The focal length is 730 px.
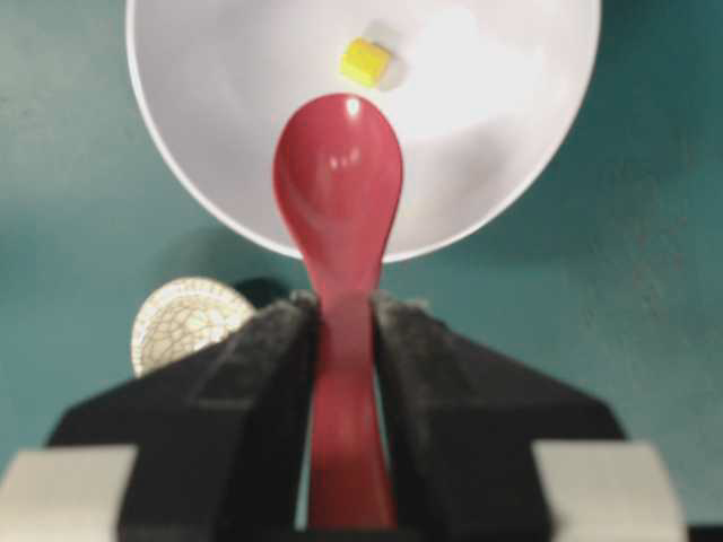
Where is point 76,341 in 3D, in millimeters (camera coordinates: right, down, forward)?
(-141, 30, 368)

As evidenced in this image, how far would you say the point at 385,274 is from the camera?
1.083 ft

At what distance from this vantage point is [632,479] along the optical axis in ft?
0.239

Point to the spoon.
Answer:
(340, 192)

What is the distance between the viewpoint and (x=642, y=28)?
0.294 m

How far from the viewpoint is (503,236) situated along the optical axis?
0.317m

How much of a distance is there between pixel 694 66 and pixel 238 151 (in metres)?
0.185

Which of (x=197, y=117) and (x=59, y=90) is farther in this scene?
(x=59, y=90)

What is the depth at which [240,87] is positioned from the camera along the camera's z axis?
0.302 metres

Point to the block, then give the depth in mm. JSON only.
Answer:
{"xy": [364, 62], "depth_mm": 295}

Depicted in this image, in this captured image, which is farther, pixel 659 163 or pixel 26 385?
pixel 26 385

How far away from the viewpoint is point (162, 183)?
34.2 cm

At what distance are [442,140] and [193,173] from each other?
9.9 cm

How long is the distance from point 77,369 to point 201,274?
0.086m

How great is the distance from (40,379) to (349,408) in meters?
0.282

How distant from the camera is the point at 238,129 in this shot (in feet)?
0.973

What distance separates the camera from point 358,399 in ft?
0.488

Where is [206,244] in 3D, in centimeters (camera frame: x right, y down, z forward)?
(-7.1, -1.8, 34.4)

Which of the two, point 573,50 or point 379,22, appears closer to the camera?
point 573,50
